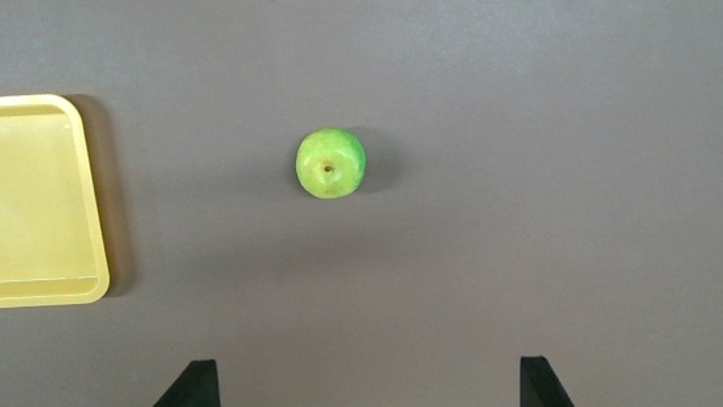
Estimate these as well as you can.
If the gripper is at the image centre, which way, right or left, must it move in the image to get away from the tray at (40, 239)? right
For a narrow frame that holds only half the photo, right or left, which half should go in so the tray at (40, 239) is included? left
